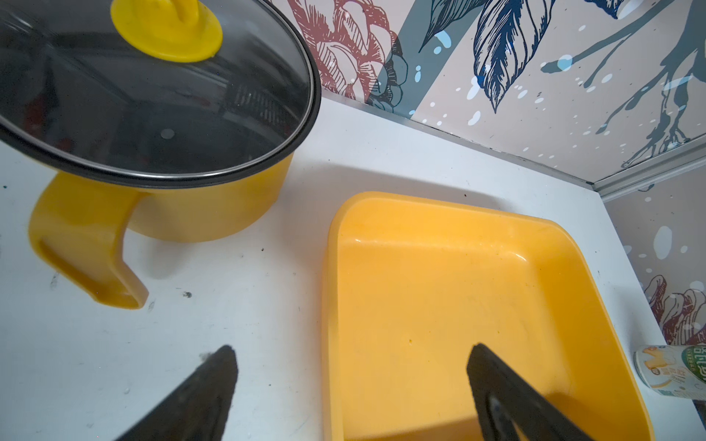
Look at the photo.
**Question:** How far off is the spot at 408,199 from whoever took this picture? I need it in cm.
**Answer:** 23.9

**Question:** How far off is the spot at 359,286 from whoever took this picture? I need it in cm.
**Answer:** 25.9

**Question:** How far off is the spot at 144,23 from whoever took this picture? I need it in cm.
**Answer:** 12.0

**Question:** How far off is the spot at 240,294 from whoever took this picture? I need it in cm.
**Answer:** 21.8

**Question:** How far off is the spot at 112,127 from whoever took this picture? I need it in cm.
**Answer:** 11.3

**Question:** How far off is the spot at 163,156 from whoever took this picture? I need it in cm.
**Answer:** 11.8

